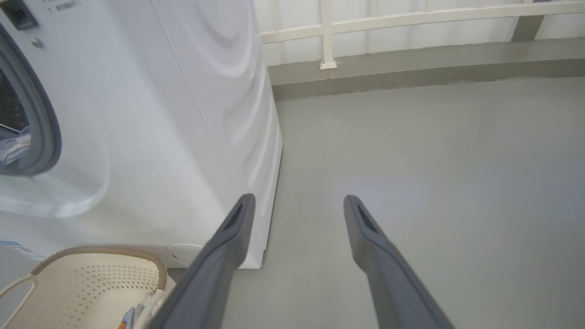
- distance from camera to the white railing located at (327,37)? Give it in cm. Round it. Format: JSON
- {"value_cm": 88}
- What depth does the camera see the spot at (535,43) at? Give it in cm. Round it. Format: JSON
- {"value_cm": 89}
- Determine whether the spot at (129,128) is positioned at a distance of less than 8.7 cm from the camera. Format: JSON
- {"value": false}
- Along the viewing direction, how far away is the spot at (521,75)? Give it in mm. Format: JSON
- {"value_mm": 810}
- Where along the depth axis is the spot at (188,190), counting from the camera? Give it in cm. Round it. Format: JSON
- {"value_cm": 28}
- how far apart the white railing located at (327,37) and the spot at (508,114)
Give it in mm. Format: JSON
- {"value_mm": 666}
